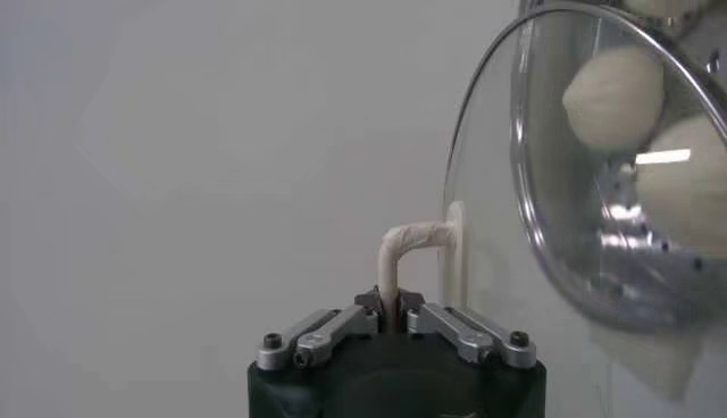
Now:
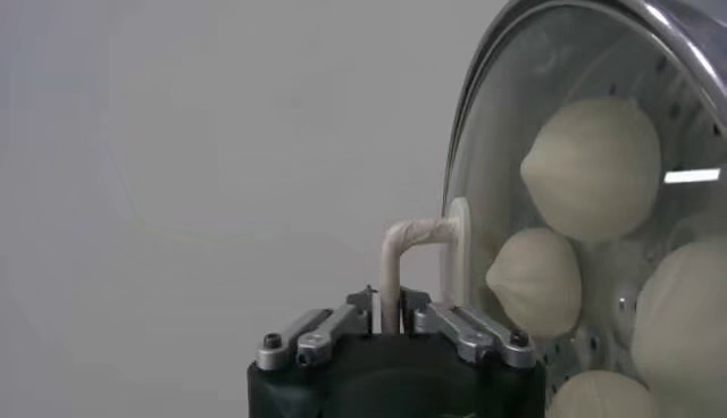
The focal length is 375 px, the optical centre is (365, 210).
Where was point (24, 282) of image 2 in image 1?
[98, 185]
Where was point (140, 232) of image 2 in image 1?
[203, 136]
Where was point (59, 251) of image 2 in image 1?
[129, 156]
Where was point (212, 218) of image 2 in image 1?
[271, 123]
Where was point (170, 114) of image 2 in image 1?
[232, 23]
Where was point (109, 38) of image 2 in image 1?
out of view
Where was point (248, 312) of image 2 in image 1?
[305, 213]
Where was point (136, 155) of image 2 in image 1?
[200, 63]
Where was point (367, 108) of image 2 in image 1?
[418, 17]
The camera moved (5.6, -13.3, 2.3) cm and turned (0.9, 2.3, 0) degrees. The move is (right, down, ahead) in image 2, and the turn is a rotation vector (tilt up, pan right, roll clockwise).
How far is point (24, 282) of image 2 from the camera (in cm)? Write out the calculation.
Same point in image 1: (98, 185)
Lens distortion: small
Without the rotation = (98, 185) rotated by (-0.9, -2.3, 0) degrees = (75, 190)
Disparity in y = 190 - 282 = -92 px
Pixels from centre = 190 - 210 = -20 px
Depth = (focal length * move down - pixels from centre * move ahead) / disparity = (375 * (-13.3) - (-20) * 2.3) / (-92) = (-4987.5 - (-46)) / (-92) = -4941.5 / (-92) = 53.7 cm
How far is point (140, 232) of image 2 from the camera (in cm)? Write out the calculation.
Same point in image 1: (203, 136)
Lens distortion: small
Without the rotation = (203, 136) rotated by (-0.9, -2.3, 0) degrees = (185, 141)
Disparity in y = 141 - 232 = -91 px
Pixels from centre = 141 - 210 = -69 px
Depth = (focal length * move down - pixels from centre * move ahead) / disparity = (375 * (-13.3) - (-69) * 2.3) / (-91) = (-4987.5 - (-158.7)) / (-91) = -4828.8 / (-91) = 53.1 cm
